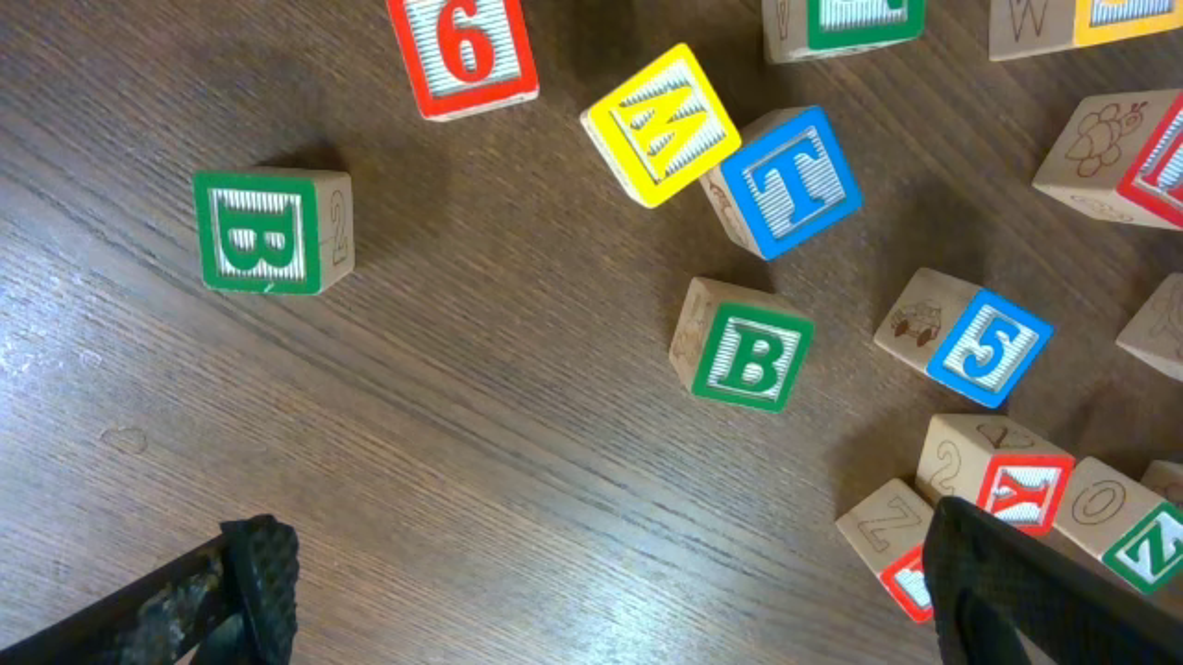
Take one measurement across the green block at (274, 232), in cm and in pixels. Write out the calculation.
True span ≈ 3.1 cm
Edge pixels: (274, 169), (274, 292)
Apparent span = 292 − 169 = 123 px
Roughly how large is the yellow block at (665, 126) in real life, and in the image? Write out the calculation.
True span ≈ 3.1 cm
Edge pixels: (612, 162), (715, 93)
Apparent span = √((715 − 612)² + (162 − 93)²) = 124 px
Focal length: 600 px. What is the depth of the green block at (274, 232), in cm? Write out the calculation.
Distance from the camera = focal length × true span ÷ apparent span = 600 × 3.1 ÷ 123 = 15.1 cm
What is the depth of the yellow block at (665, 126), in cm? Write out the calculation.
Distance from the camera = focal length × true span ÷ apparent span = 600 × 3.1 ÷ 124 = 15.0 cm
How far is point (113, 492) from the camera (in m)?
0.203
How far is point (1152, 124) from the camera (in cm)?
16.2
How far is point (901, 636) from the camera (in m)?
0.252
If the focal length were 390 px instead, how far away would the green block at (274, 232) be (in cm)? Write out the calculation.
Distance from the camera = focal length × true span ÷ apparent span = 390 × 3.1 ÷ 123 = 9.8 cm
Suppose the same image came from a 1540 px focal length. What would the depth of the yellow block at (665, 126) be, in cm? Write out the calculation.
Distance from the camera = focal length × true span ÷ apparent span = 1540 × 3.1 ÷ 124 = 38.5 cm
